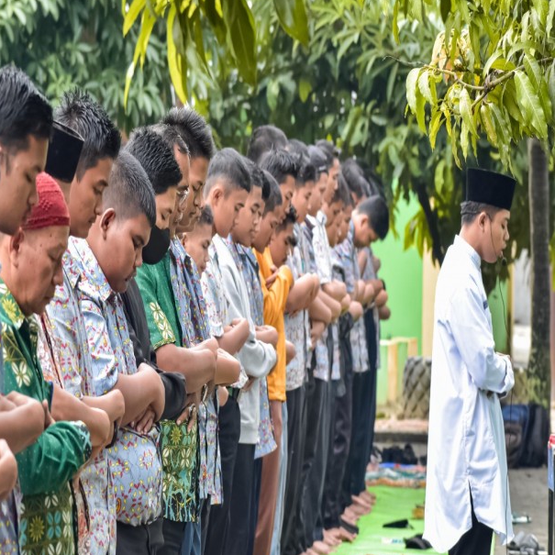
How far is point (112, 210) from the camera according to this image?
9.23 m

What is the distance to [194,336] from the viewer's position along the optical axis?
11.0 metres

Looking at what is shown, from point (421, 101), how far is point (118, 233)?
120 cm

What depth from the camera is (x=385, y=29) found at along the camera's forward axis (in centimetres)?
2383

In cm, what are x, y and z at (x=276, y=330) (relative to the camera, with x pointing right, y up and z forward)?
(0, -27, 1423)

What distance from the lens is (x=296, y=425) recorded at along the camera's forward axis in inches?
706

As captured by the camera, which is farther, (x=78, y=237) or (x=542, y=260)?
(x=542, y=260)

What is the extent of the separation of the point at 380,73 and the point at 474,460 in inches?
421

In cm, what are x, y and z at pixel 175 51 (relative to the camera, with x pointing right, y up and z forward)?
(-23, 51, 650)

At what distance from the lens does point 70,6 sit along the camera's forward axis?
86.7ft

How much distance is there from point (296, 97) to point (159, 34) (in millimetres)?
2415

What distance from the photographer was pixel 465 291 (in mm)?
13766

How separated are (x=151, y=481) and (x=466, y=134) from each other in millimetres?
1842

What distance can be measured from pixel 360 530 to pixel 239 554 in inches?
336

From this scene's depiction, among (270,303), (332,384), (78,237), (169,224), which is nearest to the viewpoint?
(78,237)

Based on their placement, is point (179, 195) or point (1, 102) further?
point (179, 195)

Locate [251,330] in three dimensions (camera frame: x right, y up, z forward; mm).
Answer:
(-121, -250, 13383)

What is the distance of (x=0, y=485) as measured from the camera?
5965 millimetres

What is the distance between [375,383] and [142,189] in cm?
1616

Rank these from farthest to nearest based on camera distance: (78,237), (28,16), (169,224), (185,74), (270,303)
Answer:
(28,16), (270,303), (169,224), (78,237), (185,74)

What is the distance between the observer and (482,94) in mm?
10031

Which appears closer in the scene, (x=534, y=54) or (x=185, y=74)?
(x=185, y=74)

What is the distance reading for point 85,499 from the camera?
8.33 metres
